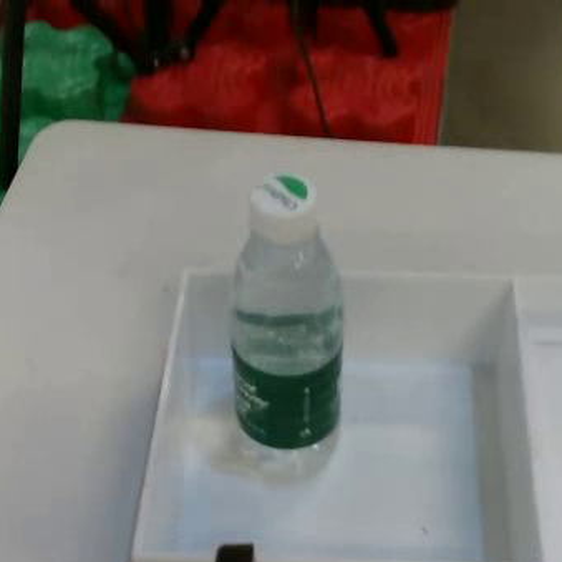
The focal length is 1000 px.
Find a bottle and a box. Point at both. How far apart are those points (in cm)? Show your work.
Bottle: pixel (287, 282), depth ≈ 48.1 cm
Box: pixel (542, 460), depth ≈ 50.3 cm
Offset across the image ≈ 15.4 cm
Depth offset = 50.3 − 48.1 = 2.2 cm
Distance = √(offset across the image² + depth offset²) = √(15.4² + 2.2²) = 15.6 cm
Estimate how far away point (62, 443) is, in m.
0.615
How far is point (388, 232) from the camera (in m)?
0.730
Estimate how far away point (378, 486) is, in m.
0.585
